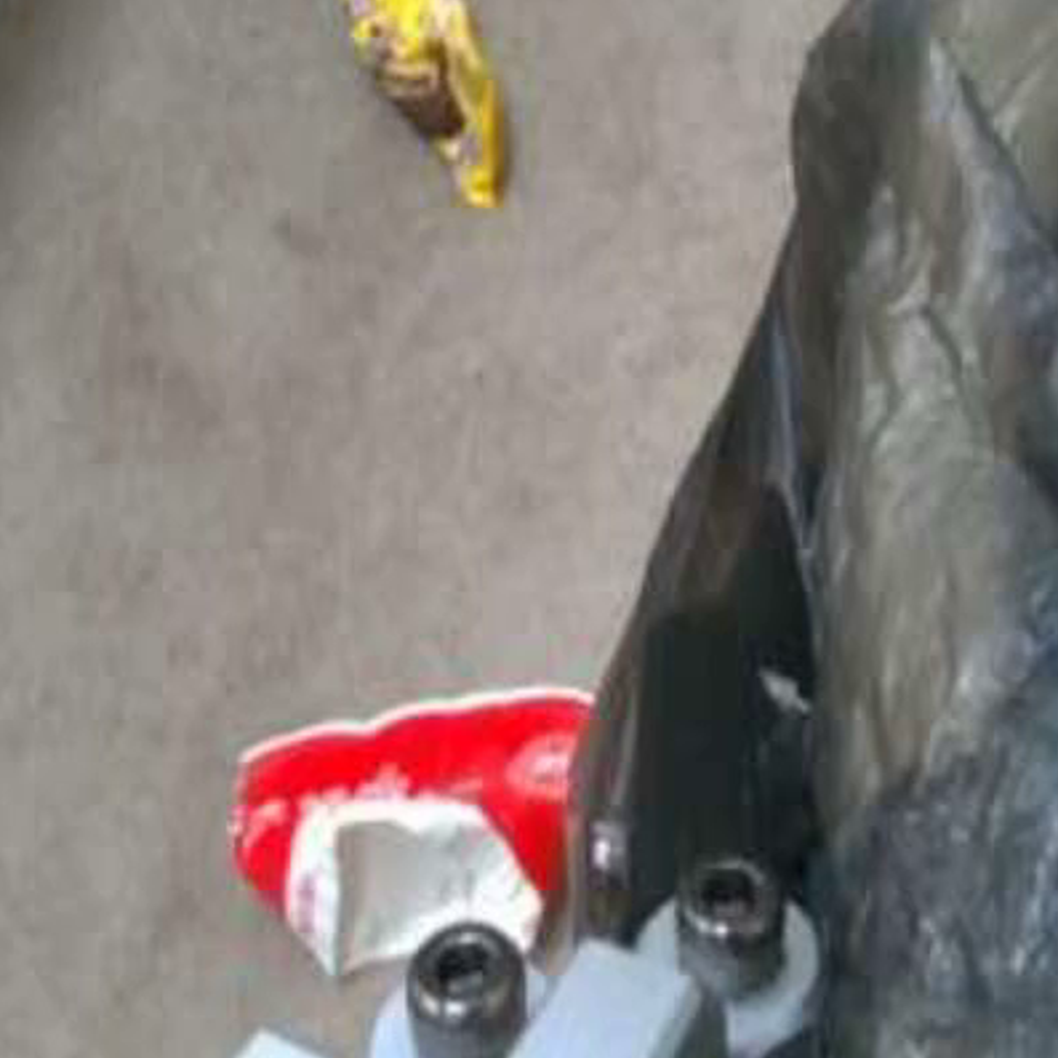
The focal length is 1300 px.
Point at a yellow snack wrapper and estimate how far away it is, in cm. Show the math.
Position in the image: (411, 27)
Endpoints: (389, 95), (476, 39)
Span in the image = sqrt((476 - 389)^2 + (95 - 39)^2) = 103 px
True span ≈ 6.0 cm
Distance = focal length * true span / span in the image = 1300 * 6.0 / 103 = 75.7 cm
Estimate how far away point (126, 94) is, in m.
0.806
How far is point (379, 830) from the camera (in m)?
0.496
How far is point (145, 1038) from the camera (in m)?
0.527
